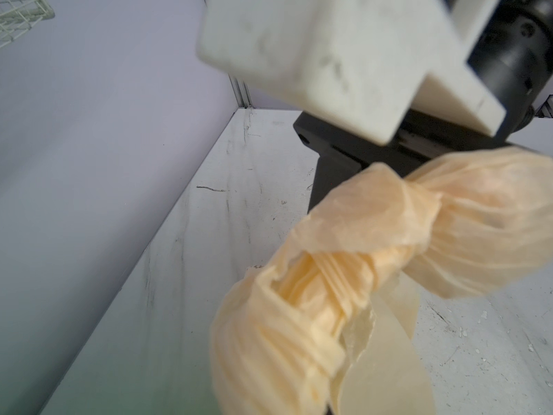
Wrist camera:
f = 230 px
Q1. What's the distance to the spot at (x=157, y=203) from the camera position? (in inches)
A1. 18.7

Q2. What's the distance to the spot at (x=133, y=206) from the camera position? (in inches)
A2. 16.9

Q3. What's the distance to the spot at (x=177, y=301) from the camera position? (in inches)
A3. 14.6

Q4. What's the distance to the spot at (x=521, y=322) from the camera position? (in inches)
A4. 10.4

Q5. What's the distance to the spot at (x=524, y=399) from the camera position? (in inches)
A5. 9.1

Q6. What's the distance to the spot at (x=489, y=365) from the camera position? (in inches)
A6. 9.9

